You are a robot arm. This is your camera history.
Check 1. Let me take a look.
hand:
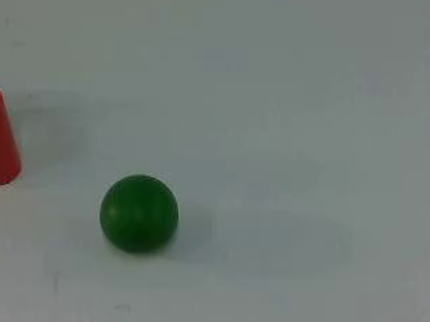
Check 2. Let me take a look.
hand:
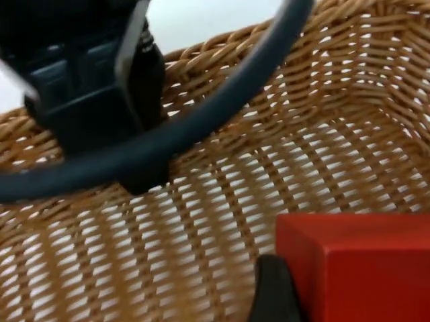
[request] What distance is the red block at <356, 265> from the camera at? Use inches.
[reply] About 3.1 in.
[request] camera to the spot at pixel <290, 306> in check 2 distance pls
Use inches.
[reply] About 3.3 in.
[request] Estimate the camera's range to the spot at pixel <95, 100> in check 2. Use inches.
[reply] About 4.2 in.
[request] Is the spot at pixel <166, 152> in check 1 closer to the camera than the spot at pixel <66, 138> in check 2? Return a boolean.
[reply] False
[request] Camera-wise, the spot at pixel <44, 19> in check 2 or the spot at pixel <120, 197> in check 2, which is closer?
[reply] The spot at pixel <44, 19> in check 2.
